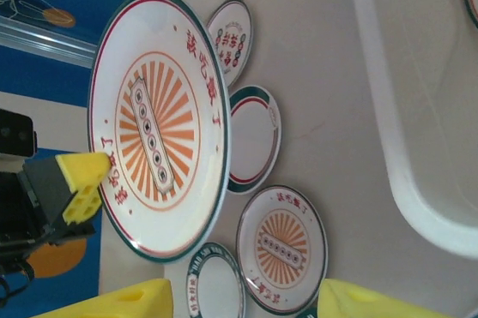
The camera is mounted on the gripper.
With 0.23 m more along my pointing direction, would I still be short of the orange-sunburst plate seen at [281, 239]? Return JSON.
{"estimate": true}
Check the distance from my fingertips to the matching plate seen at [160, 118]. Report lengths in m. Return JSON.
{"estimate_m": 0.165}
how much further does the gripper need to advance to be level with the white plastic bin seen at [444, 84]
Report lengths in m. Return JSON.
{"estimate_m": 0.270}
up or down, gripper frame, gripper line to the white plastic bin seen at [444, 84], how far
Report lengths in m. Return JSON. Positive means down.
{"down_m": -0.004}
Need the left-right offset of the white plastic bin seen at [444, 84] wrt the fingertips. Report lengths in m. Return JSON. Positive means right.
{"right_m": 0.197}
